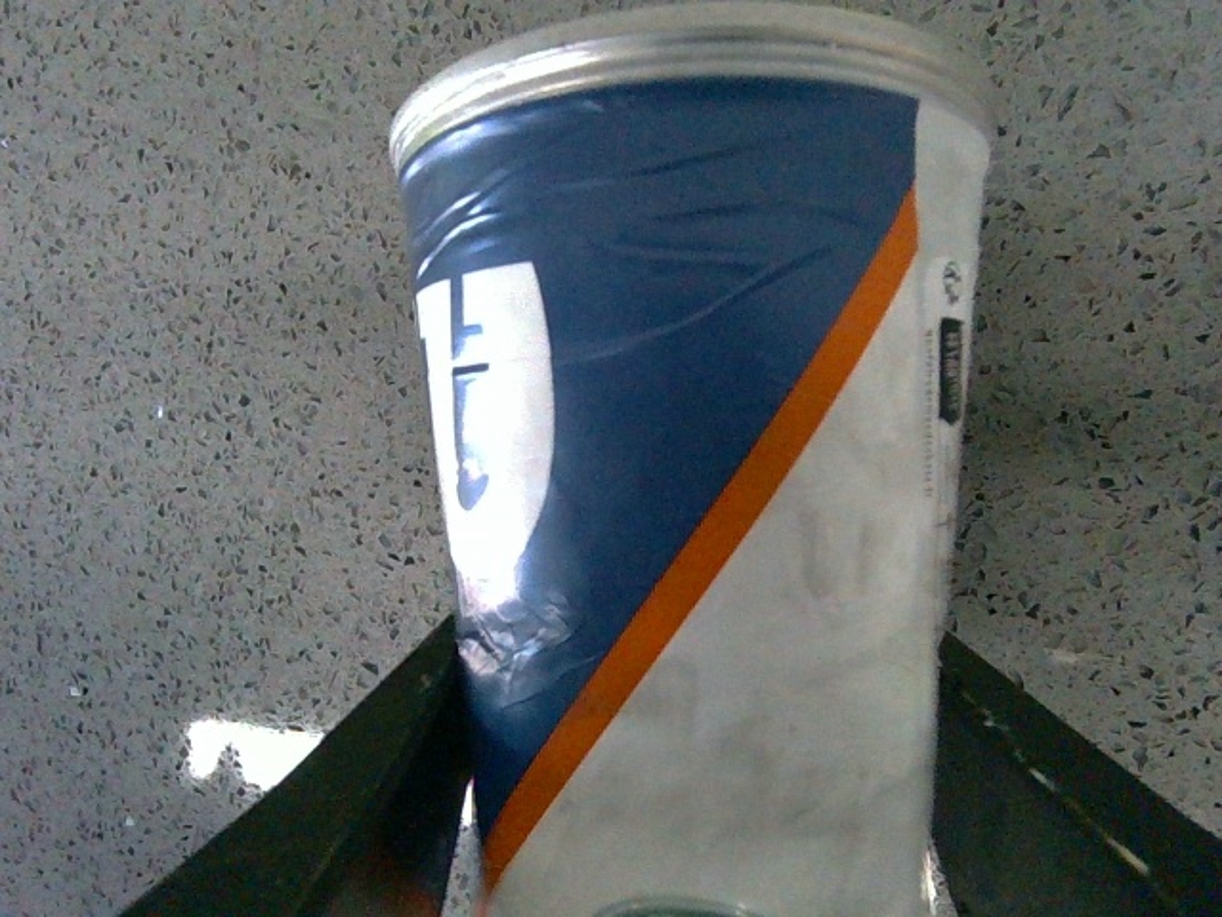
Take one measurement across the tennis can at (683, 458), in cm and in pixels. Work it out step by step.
Actual span ~ 5.4 cm
Edges: (436, 458), (957, 458)
Span in pixels = 957 - 436 = 521 px
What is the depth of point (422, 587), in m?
0.156
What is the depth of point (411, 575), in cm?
15.7
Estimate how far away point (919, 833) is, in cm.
7.8
